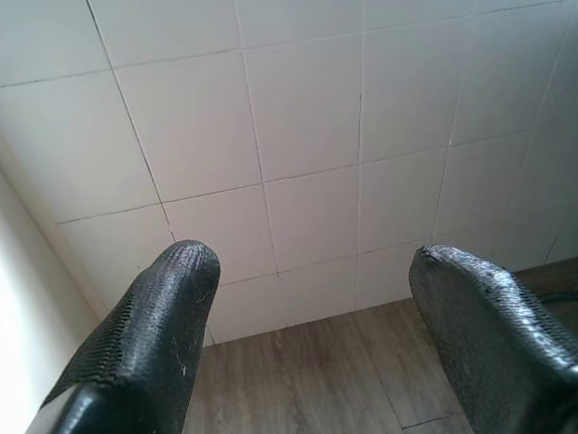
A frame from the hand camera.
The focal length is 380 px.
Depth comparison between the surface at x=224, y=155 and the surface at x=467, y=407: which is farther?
surface at x=224, y=155
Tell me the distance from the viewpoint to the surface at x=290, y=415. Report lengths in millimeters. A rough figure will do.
804
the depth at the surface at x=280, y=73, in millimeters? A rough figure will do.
592
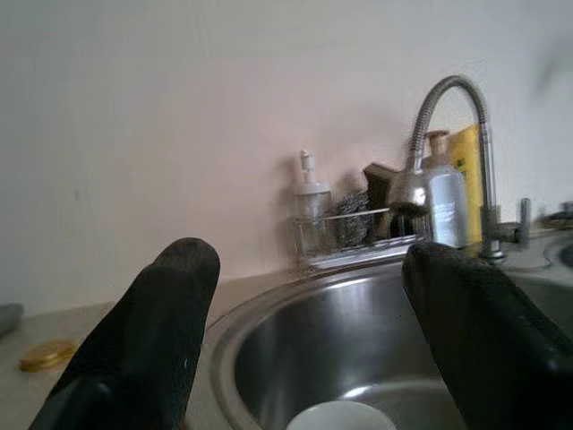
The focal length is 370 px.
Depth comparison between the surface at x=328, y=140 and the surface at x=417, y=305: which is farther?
surface at x=328, y=140
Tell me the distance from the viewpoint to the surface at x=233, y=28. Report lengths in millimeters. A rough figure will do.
549
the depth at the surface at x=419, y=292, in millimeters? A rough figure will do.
93
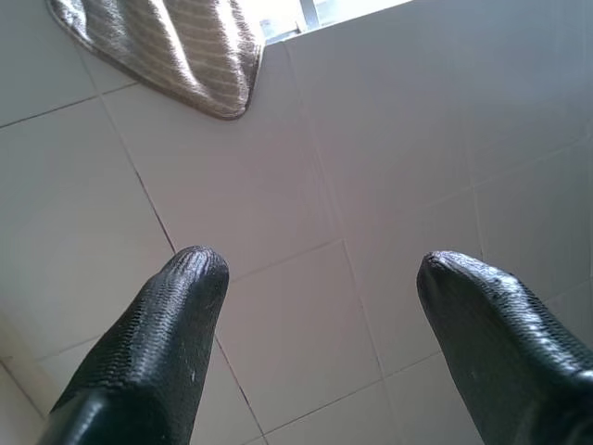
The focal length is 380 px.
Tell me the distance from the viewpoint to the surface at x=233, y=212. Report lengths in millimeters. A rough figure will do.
425
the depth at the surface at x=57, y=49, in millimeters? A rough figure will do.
339
